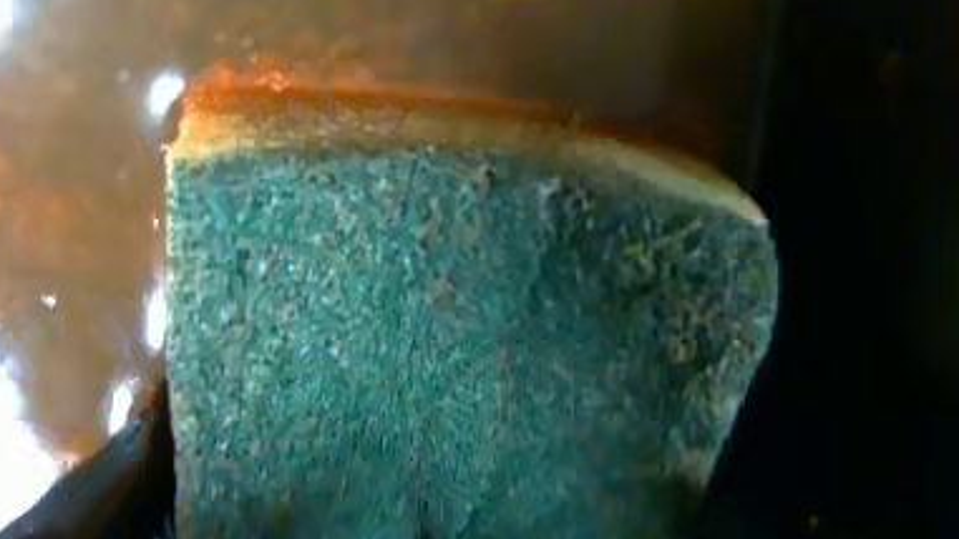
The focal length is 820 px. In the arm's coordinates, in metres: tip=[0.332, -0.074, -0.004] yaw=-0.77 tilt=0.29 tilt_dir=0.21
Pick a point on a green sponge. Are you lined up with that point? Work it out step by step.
Green sponge: pixel (441, 353)
Going straight down, the gripper lands at: (411, 439)
Gap right in the image ≈ 0.000 m
Gap up in the image ≈ 0.019 m
Image right, in the arm's axes = (cos(yaw), sin(yaw)) = (cos(-0.77), sin(-0.77)) = (0.718, -0.696)
Image up, in the arm's axes = (-sin(yaw), cos(yaw)) = (0.696, 0.718)
Move = gap right × image right + gap up × image up = 0.000 × (0.718, -0.696) + 0.019 × (0.696, 0.718) = (0.013, 0.014) m
Target = tip + move = (0.332, -0.074) + (0.013, 0.014) = (0.345, -0.060) m
Length of the move = √(0.013² + 0.014²) = 0.019 m
Lined up (within 0.02 m)? 0.019 < 0.02, so yes
